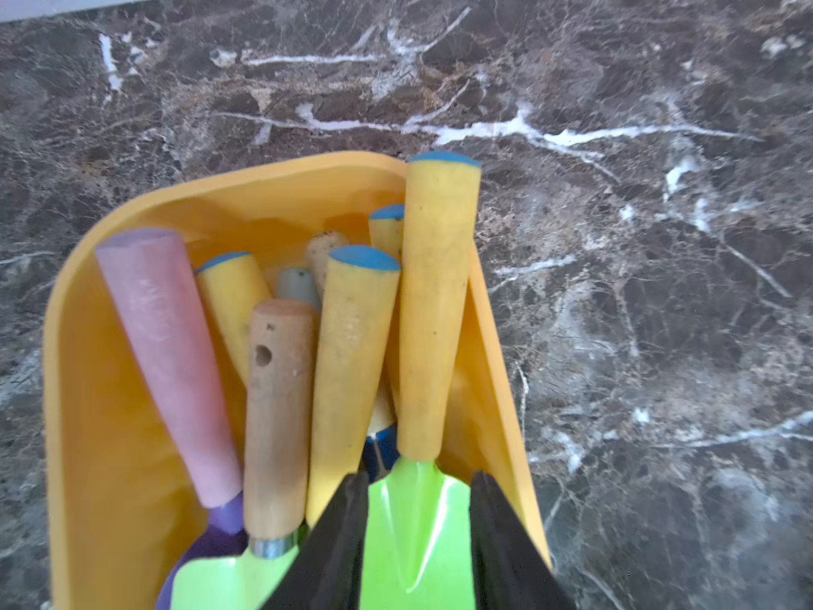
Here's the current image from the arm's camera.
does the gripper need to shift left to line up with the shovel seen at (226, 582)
Yes

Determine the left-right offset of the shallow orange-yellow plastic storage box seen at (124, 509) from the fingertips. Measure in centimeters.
12 centimeters left to line up with the shallow orange-yellow plastic storage box seen at (124, 509).

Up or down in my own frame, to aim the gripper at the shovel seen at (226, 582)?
In the gripper frame, the vertical direction toward the shovel seen at (226, 582) is down.

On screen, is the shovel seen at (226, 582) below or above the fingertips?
The shovel seen at (226, 582) appears below the fingertips in the camera image.

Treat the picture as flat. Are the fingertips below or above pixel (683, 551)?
The fingertips appear above pixel (683, 551) in the picture.

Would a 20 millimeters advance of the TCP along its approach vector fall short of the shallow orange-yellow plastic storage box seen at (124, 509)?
Yes

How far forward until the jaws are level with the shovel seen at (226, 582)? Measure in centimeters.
Something like 1 centimeter.

